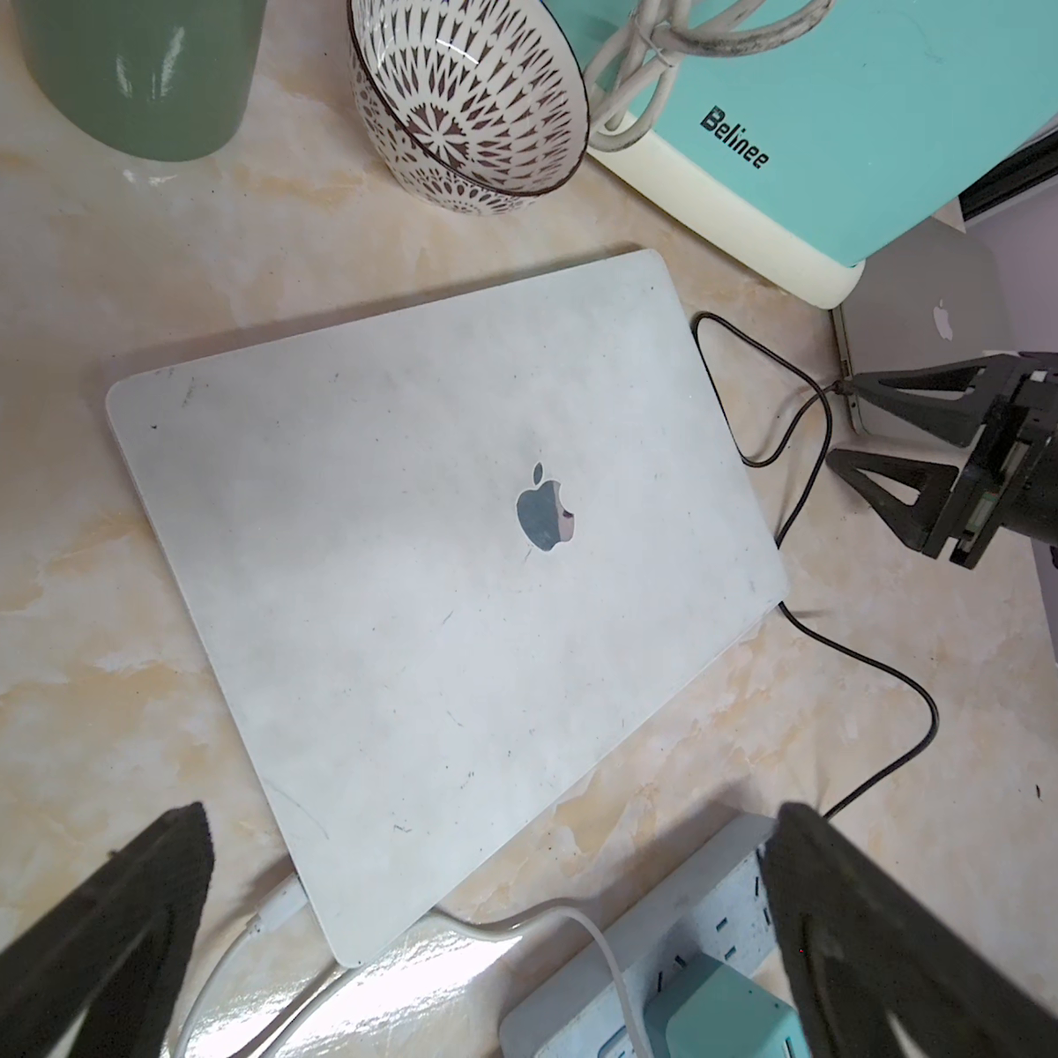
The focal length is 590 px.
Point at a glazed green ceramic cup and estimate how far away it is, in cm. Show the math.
Location: (147, 68)
Edges: (36, 80), (250, 80)
Span in pixels = 250 - 36 = 214 px
True span: about 7.3 cm
Depth = focal length * true span / span in pixels = 590 * 7.3 / 214 = 20.1 cm
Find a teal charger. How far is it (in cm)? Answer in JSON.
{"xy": [711, 1016], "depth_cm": 22.9}
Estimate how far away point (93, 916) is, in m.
0.070
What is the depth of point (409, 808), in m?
0.223
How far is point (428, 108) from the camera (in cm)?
28.4
